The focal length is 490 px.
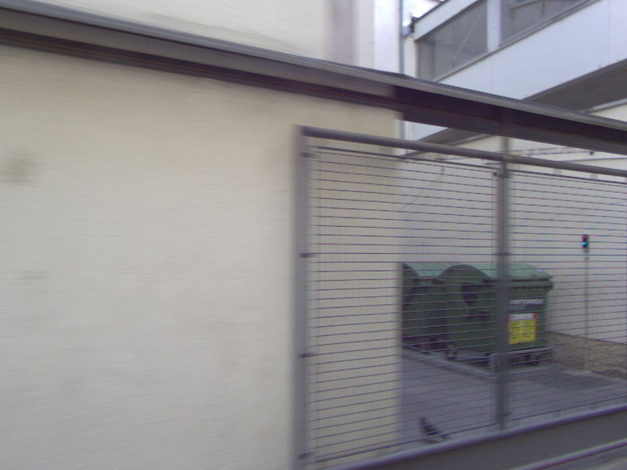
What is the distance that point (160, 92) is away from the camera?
2.16 meters

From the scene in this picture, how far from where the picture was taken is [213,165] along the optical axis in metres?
2.31

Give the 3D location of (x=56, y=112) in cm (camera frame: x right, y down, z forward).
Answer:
(-104, -48, 190)

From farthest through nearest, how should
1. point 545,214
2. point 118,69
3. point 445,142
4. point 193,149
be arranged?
1. point 545,214
2. point 445,142
3. point 193,149
4. point 118,69

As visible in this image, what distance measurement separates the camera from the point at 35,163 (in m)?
1.88

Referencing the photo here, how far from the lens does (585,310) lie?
752 centimetres

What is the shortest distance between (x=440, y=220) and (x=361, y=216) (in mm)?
7347

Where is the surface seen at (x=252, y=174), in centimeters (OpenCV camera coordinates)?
(-30, -28, 239)

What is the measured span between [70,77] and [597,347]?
7.61 m

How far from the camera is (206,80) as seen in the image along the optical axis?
2.26 m

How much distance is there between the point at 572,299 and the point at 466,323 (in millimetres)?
1573

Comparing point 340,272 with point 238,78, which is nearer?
point 238,78

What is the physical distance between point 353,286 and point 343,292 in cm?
9

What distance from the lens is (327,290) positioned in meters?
2.59

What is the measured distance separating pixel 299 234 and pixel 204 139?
2.10ft

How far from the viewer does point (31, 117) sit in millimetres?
1870

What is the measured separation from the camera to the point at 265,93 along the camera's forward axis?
2433mm

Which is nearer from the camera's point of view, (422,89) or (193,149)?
(193,149)

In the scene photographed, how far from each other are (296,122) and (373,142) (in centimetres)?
46

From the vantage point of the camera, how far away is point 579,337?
297 inches

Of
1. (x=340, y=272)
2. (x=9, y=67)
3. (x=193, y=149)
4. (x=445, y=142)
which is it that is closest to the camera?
(x=9, y=67)

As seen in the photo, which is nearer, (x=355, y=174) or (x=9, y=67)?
(x=9, y=67)

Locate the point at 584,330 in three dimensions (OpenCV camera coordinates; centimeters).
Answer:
(380, 130, 749)
